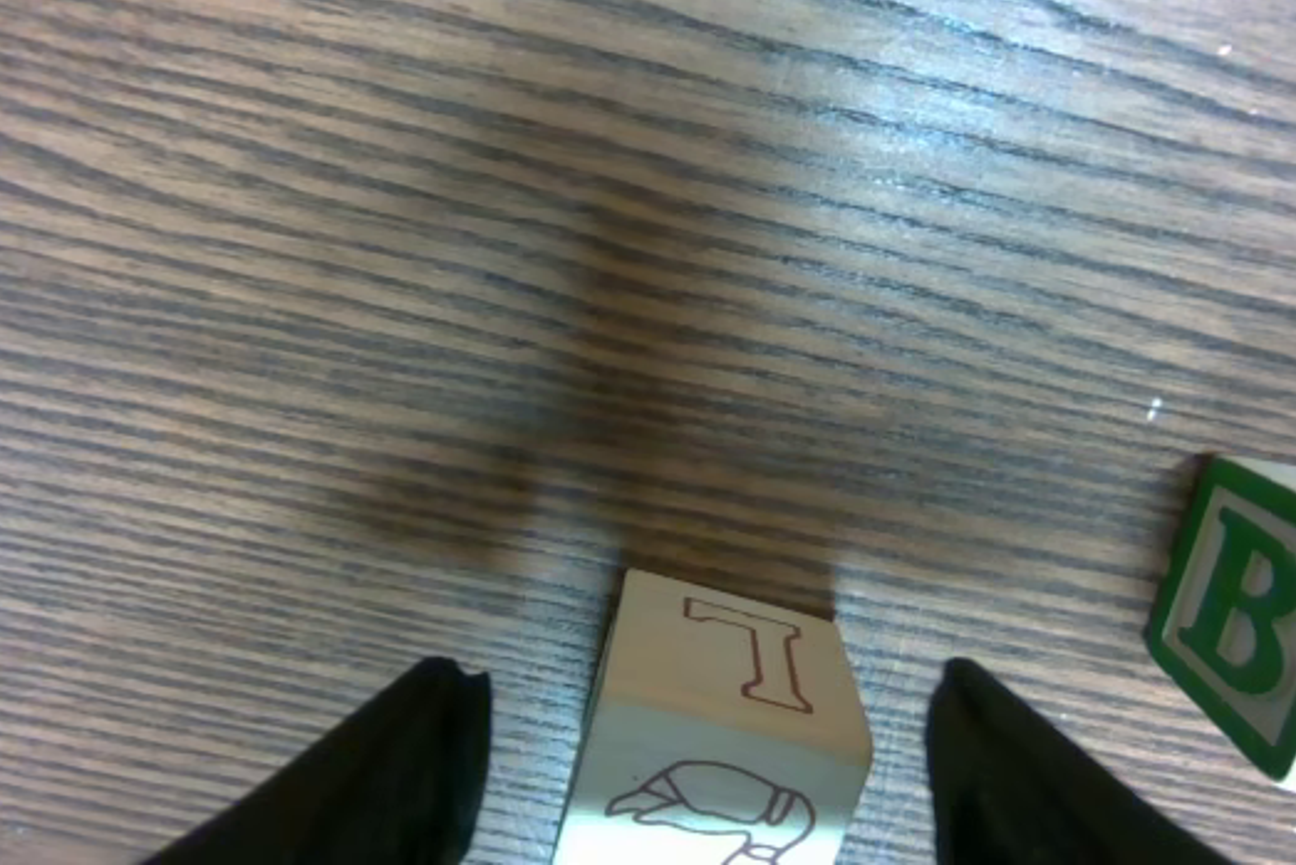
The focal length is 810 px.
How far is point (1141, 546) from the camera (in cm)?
11.0
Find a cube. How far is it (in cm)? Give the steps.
Position in the image: (722, 757)
Opposite edges: (590, 715), (862, 780)
Apparent size = √((862 - 590)² + (780 - 715)²) = 280 px
Real size ≈ 3.0 cm
Distance = focal length × real size / apparent size = 810 × 3.0 / 280 = 8.7 cm
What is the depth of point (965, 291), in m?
0.102
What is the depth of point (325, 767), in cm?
6.4
